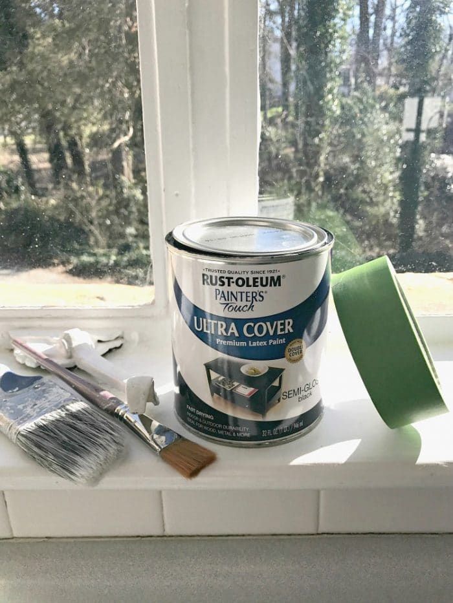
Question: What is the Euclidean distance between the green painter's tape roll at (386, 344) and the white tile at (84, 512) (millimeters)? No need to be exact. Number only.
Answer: 238

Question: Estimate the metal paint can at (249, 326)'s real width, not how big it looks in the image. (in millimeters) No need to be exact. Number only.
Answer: 96

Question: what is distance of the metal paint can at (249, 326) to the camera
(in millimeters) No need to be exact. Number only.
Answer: 547

